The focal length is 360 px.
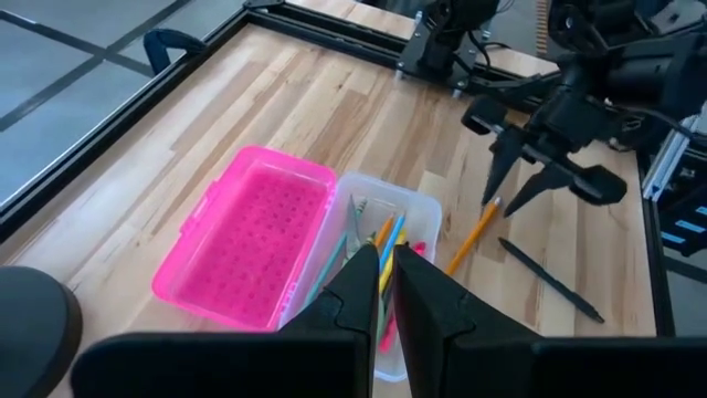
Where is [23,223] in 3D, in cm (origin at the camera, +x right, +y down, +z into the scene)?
(-38.3, 2.5, 40.7)

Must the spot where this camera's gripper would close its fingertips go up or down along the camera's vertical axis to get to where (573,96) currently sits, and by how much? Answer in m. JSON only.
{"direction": "up", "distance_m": 0.126}

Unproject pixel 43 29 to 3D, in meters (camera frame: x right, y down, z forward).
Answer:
(-1.758, -0.971, 1.992)

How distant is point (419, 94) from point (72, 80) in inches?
78.32

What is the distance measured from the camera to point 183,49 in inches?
23.13

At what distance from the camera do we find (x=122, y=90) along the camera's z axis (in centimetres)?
180.0

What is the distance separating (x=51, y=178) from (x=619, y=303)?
71.5 cm

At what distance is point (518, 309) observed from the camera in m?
0.42

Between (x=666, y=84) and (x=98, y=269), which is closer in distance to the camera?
(x=666, y=84)

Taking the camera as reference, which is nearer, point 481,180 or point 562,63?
point 562,63

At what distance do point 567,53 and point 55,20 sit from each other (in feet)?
8.92

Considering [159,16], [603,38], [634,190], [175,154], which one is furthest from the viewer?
[159,16]

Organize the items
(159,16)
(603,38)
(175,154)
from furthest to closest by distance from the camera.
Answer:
(159,16), (175,154), (603,38)

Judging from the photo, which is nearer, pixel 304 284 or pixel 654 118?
pixel 304 284

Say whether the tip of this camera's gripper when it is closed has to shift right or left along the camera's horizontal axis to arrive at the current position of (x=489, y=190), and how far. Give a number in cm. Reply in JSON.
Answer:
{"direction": "right", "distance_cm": 14.7}

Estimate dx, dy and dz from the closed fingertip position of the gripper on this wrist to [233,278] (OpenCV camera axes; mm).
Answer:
(-147, 66, 291)

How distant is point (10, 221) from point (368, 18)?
675 millimetres

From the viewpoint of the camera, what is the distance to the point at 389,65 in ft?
2.18

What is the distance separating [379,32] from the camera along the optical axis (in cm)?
69.9

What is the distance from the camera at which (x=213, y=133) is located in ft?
1.72

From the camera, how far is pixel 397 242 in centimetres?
43.8

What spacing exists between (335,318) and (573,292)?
0.48 m

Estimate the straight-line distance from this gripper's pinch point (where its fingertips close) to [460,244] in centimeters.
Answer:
37.9

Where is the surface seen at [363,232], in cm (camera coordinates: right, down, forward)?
(1.0, 3.9, 45.5)

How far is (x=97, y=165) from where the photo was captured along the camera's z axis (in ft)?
1.52

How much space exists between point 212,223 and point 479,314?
1.331 ft

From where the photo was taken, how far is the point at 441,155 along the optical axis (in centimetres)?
55.5
